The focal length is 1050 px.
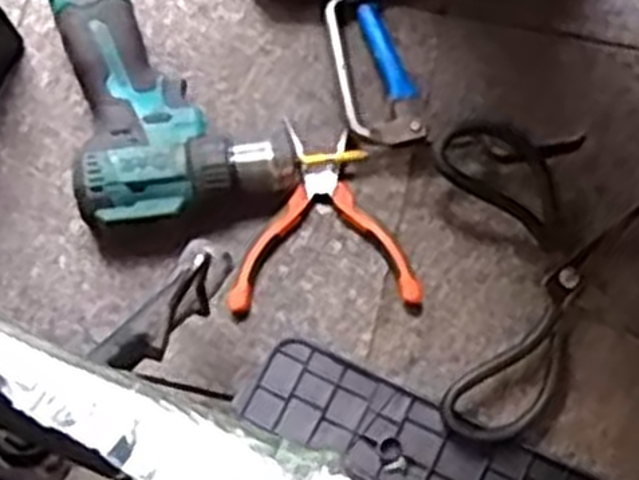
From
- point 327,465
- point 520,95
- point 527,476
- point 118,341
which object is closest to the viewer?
point 327,465

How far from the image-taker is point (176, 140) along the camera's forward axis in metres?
0.680

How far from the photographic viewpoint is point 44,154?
731 millimetres

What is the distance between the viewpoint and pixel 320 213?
2.322ft

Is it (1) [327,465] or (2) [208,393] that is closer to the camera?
(1) [327,465]

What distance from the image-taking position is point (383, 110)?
0.733 m

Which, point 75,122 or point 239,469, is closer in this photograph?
point 239,469

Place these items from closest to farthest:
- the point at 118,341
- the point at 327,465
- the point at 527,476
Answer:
the point at 327,465
the point at 118,341
the point at 527,476

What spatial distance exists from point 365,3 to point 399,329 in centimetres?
23.3

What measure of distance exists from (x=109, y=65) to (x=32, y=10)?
11.1 cm

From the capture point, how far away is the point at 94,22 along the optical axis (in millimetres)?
700

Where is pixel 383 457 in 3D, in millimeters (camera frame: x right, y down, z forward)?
(40, 135, 652)

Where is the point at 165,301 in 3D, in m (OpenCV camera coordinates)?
(-0.086, 0.034, 0.587)

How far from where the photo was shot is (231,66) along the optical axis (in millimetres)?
744

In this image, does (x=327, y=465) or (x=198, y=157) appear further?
(x=198, y=157)

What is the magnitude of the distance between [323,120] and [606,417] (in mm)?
273

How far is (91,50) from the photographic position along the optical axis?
2.287 ft

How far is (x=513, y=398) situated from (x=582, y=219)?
0.412 feet

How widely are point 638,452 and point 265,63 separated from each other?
1.184 ft

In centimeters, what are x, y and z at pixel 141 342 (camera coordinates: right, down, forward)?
(-9.6, 5.5, 56.6)

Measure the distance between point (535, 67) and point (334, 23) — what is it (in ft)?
0.472

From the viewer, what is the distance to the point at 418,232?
0.701 m

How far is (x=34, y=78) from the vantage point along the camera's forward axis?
0.749m
